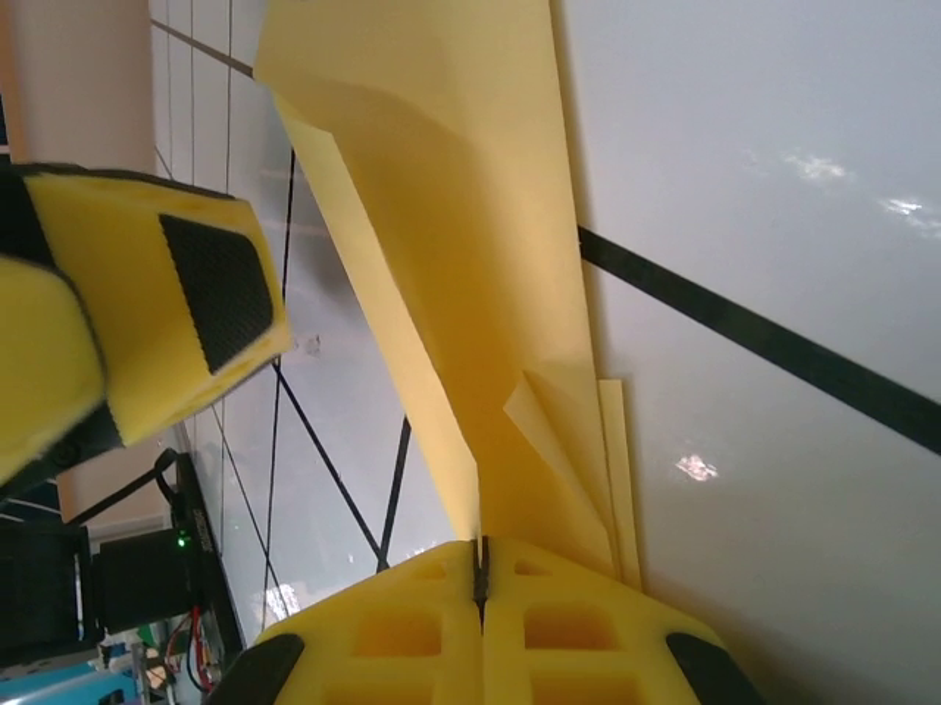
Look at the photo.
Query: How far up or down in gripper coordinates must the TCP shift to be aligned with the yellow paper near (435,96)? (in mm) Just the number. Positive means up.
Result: 68
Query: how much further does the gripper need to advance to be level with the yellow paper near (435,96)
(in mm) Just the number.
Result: 44
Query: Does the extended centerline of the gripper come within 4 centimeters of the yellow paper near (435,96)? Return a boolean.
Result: false
